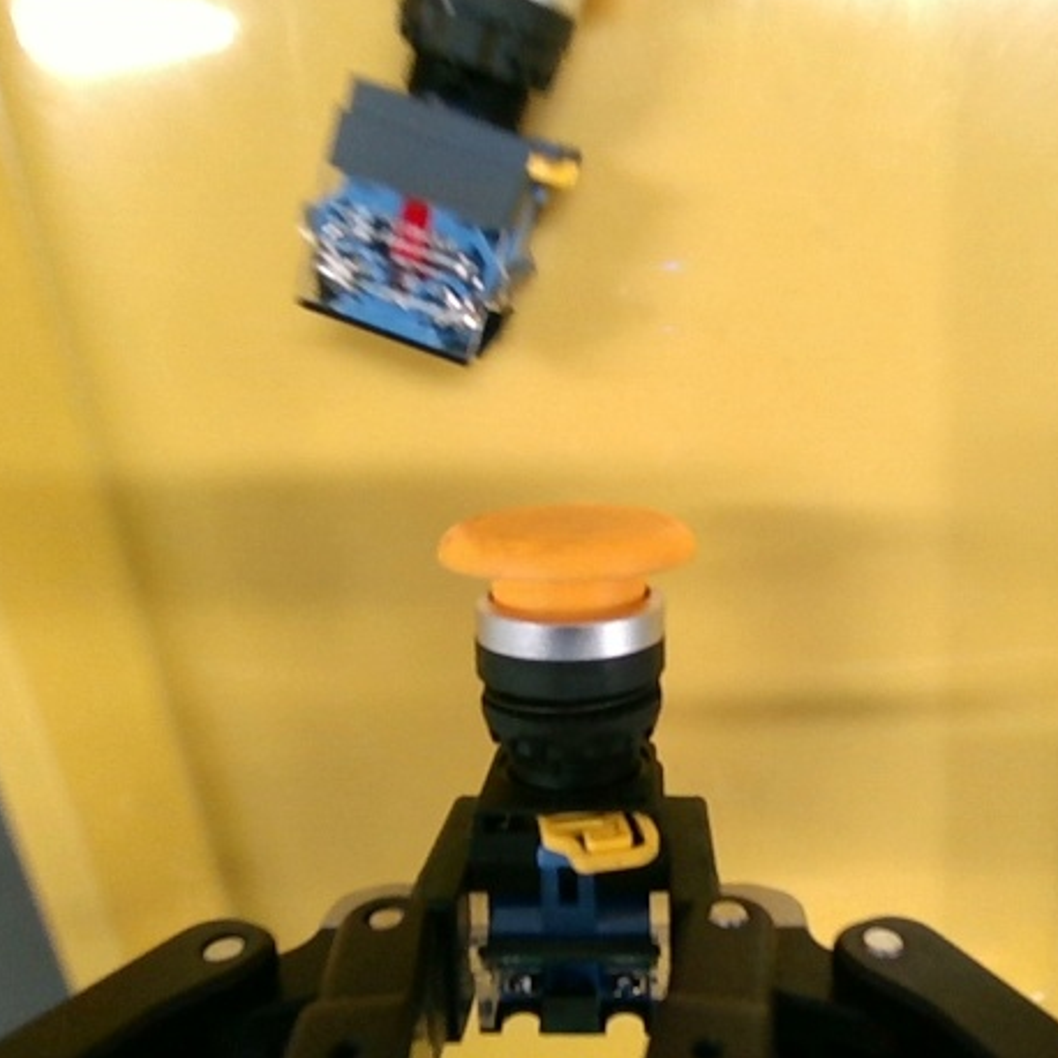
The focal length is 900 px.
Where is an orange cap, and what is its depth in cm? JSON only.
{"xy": [557, 560], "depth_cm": 12.6}
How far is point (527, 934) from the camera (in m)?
0.120
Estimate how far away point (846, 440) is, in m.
0.189
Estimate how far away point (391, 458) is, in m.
0.197
